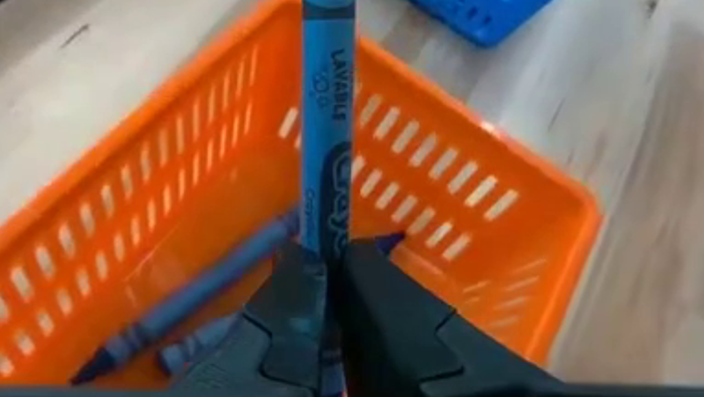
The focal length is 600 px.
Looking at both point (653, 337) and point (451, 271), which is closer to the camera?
point (451, 271)

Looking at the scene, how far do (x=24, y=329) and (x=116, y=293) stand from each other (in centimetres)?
3.1

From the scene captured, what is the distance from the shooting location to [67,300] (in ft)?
0.514

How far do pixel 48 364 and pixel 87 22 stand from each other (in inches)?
5.12

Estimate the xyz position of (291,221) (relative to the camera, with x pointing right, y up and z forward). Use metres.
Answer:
(-0.020, -0.007, 0.195)

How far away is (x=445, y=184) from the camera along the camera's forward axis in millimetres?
191

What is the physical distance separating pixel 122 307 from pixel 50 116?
0.244ft

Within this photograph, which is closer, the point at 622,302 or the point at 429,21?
the point at 622,302

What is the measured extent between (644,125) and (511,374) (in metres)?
0.254

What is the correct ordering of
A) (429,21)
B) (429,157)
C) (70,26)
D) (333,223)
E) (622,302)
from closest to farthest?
1. (333,223)
2. (429,157)
3. (70,26)
4. (622,302)
5. (429,21)

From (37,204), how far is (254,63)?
81 mm

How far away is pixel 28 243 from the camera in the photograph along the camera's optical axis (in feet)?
0.407

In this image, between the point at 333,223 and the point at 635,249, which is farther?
the point at 635,249

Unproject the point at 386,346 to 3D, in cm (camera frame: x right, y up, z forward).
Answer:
(0.4, -1.7, 7.0)

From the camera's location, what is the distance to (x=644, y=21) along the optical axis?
0.325 m

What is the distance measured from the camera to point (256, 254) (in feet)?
0.604

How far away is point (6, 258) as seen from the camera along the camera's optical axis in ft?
0.395

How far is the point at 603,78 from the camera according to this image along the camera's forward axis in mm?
293

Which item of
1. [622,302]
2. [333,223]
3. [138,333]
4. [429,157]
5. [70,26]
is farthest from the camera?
[622,302]

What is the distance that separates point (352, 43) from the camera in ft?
0.305

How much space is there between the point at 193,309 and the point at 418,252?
8.0 cm

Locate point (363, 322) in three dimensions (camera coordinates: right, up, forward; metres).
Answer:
(0.001, -0.016, 0.080)

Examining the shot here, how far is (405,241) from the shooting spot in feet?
0.689
